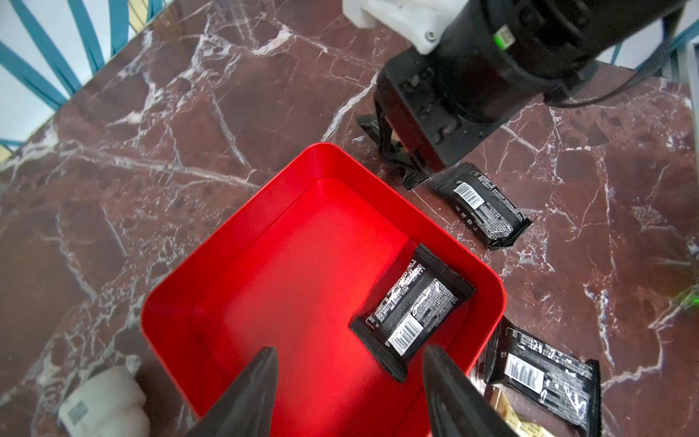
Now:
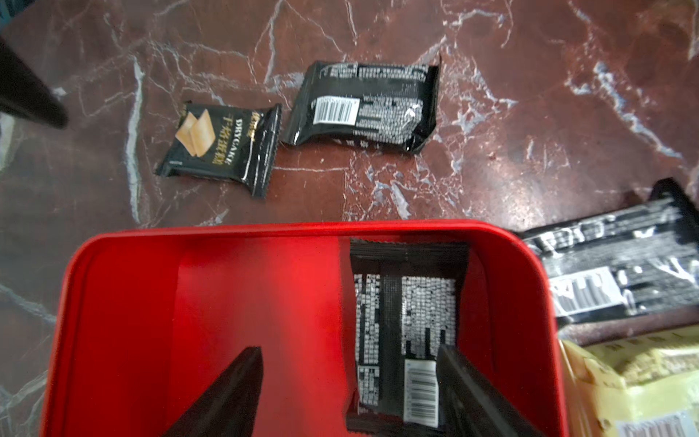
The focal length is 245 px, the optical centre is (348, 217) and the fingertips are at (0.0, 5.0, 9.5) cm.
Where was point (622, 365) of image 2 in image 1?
[523, 420]
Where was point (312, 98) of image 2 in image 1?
[460, 179]
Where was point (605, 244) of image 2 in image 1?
[549, 362]
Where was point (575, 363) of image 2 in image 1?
[501, 403]
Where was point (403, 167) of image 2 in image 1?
[478, 249]
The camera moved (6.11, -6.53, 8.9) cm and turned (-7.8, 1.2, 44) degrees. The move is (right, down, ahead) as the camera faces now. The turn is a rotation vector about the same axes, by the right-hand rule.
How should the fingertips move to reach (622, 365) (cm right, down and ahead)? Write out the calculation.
In image 1: (523, 420)
Lens distortion: small
With the camera's turn undone = (523, 420) rotated by (7.8, -1.2, -44) degrees = (580, 212)
Parallax in y = 212 - 365 = -153 px
Pixels from centre = 212 - 217 = -5 px
Depth = (focal length × move down - pixels from centre × move ahead) / parallax = (245 × (-6.53) - (-5) × 8.9) / (-153) = (-1599.85 - (-44.5)) / (-153) = -1555.35 / (-153) = 10.2 cm
Right of the camera ≈ 11.4 cm
Down from the camera ≈ 5.8 cm
Offset = (right, down, depth) - fingertips = (11.4, 5.8, 10.2) - (0.0, 5.0, 9.5) = (11.4, 0.8, 0.7) cm
Would closing now pinch that exact spot? no
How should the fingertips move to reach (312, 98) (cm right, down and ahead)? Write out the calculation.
In image 1: (460, 179)
Lens distortion: small
With the camera's turn undone = (460, 179) rotated by (7.8, -1.2, -44) degrees = (387, 78)
Parallax in x = 387 - 312 = 75 px
Pixels from centre = 387 - 348 = 39 px
Depth = (focal length × move right - pixels from centre × move ahead) / parallax = (245 × 6.11 - 39 × 8.9) / 75 = (1496.95 - 347.1) / 75 = 1149.85 / 75 = 15.3 cm
Right of the camera ≈ -2.3 cm
Down from the camera ≈ -7.0 cm
Offset = (right, down, depth) - fingertips = (-2.3, -7.0, 15.3) - (0.0, 5.0, 9.5) = (-2.3, -12.0, 5.8) cm
Would closing now pinch that exact spot? no
